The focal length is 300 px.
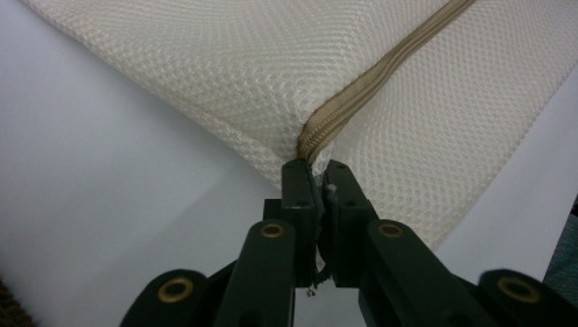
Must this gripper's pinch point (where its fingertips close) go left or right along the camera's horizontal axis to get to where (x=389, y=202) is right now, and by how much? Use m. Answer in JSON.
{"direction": "right", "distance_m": 0.029}

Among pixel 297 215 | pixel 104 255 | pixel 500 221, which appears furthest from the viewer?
pixel 500 221

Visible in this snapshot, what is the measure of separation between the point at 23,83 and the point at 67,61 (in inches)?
0.83

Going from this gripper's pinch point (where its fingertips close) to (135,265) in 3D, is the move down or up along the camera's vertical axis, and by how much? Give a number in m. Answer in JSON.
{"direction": "down", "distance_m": 0.032}

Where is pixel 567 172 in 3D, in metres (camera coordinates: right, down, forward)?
(0.153, 0.005, 0.161)

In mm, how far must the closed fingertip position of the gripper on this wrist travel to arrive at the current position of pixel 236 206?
38

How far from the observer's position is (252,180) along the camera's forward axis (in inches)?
5.14

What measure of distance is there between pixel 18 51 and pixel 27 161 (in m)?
0.064

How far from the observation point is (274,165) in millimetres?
111

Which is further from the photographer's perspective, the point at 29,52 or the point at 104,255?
the point at 29,52

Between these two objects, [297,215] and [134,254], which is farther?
[134,254]

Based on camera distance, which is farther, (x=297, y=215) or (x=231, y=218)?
(x=231, y=218)

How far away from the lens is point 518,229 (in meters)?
0.144

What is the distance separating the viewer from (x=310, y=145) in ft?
0.333

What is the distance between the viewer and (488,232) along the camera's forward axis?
14.2 cm

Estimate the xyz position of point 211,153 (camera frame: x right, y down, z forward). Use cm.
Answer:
(-3.6, -0.5, 13.8)

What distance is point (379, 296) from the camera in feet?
0.218

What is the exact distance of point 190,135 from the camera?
0.453 ft

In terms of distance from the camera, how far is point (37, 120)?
0.434 feet

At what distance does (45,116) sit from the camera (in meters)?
0.134

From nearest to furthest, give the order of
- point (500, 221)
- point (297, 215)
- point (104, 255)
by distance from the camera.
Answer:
point (297, 215), point (104, 255), point (500, 221)

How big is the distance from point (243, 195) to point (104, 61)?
9.9 cm

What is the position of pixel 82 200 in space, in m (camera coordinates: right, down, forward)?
(-0.086, 0.015, 0.122)

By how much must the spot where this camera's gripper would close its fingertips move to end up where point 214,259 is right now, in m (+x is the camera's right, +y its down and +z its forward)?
(-0.040, 0.031, 0.006)

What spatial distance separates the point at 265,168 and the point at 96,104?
93 millimetres

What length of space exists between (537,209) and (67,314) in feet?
0.701

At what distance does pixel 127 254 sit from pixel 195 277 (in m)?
0.072
